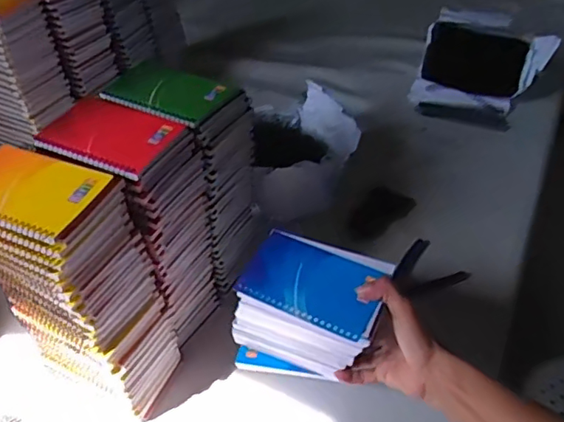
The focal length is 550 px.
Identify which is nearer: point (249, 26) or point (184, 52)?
point (184, 52)

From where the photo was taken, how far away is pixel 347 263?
0.534 meters

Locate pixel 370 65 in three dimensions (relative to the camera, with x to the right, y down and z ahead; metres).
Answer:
(0.195, -0.322, 1.209)

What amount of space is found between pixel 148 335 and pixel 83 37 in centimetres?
50.9

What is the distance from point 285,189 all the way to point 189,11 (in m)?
0.881

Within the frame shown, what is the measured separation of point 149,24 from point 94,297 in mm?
666

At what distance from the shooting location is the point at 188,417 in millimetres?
626

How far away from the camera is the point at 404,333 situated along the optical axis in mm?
487

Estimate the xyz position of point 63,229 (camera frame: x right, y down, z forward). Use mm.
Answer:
(-176, 15, 443)

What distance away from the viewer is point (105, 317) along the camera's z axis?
1.678 feet

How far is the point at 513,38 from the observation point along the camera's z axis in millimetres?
983

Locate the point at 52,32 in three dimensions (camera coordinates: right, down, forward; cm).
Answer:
(-33.7, -26.3, 80.5)

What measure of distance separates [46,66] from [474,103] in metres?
0.730

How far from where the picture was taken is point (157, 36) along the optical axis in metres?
1.033

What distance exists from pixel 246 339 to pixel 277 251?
0.392ft

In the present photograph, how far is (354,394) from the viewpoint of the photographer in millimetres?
610

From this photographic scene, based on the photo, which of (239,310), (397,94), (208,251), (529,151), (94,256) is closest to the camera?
(94,256)

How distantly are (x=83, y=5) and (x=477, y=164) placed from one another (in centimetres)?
68.5

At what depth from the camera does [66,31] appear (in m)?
0.817

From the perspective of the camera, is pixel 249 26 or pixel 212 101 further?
pixel 249 26

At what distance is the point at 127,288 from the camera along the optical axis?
0.531 m

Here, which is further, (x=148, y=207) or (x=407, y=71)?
(x=407, y=71)

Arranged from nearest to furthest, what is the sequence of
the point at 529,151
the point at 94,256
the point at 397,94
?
1. the point at 94,256
2. the point at 529,151
3. the point at 397,94
